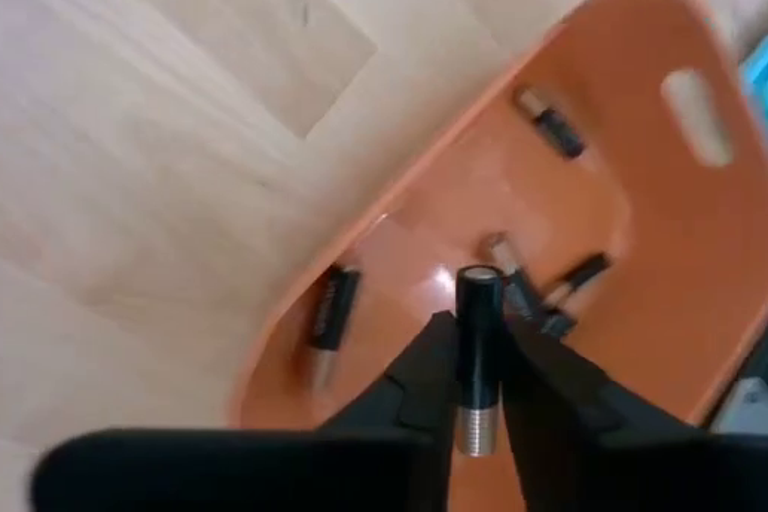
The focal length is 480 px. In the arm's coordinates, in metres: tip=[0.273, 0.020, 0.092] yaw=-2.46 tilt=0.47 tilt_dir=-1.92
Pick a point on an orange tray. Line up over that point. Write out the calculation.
Orange tray: at (670, 244)
Where the gripper would land: (363, 263)
Gap right in the image: about 0.147 m
Gap up in the image: about 0.005 m
Image right, in the arm's axes = (cos(yaw), sin(yaw)) = (cos(-2.46), sin(-2.46)) = (-0.777, -0.630)
Image up, in the arm's axes = (-sin(yaw), cos(yaw)) = (0.630, -0.777)
Move = gap right * image right + gap up * image up = 0.147 * (-0.777, -0.630) + 0.005 * (0.630, -0.777) = (-0.111, -0.096) m
Goal = tip + move = (0.273, 0.020) + (-0.111, -0.096) = (0.162, -0.076) m
Length of the move = sqrt((-0.111)^2 + (-0.096)^2) = 0.147 m
Lined up already (within 0.02 m)? 0.147 >= 0.02, so no
